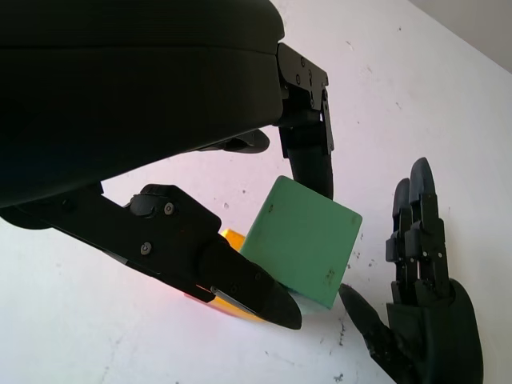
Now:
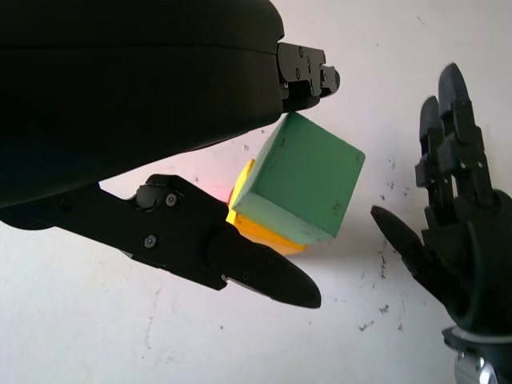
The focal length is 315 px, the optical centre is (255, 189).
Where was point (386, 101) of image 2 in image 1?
[362, 175]
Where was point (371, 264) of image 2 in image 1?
[331, 330]
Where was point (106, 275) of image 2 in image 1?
[69, 315]
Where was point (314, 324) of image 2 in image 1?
out of view
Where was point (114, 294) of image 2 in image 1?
[73, 336]
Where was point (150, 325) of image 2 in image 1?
[105, 372]
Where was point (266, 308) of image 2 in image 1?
[224, 365]
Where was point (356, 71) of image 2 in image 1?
[337, 144]
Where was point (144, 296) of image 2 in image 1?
[104, 341]
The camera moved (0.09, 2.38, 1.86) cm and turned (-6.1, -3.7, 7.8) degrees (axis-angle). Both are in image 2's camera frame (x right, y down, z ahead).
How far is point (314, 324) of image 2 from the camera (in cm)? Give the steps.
Match in image 1: out of view, so can't triangulate
Estimated depth ≈ 29.0 cm
